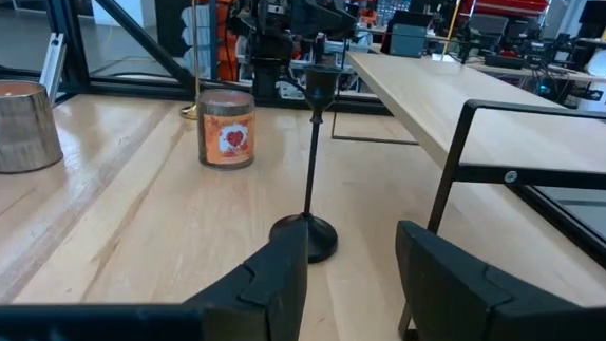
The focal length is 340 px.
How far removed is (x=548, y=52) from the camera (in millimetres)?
2474

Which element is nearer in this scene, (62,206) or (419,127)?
(419,127)

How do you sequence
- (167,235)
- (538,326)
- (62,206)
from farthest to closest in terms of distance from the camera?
(62,206), (167,235), (538,326)

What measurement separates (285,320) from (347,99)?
0.725m

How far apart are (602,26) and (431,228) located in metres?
5.462

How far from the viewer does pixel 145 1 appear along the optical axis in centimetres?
405.2

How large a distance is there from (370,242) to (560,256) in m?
0.211

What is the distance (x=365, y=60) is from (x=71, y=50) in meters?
0.552

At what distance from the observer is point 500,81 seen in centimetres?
45.2

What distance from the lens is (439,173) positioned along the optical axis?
1.681 ft

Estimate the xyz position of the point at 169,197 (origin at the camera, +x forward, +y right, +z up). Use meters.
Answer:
(0.388, -0.150, -0.031)

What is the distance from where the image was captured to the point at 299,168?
48.3cm

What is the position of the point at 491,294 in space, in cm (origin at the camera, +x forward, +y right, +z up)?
(5.9, 3.4, -2.2)

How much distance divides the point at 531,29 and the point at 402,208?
15.858ft

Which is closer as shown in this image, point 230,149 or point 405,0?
point 230,149

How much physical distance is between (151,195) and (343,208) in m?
0.220

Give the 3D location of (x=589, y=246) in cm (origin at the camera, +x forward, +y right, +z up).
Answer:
(36.0, 32.0, -8.5)

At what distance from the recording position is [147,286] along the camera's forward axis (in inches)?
10.78

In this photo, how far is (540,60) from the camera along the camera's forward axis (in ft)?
7.909

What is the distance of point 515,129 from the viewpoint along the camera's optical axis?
253 millimetres

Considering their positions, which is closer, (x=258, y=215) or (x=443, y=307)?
(x=443, y=307)

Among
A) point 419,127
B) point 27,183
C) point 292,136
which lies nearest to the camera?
point 419,127

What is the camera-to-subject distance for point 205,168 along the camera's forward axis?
1.503 ft
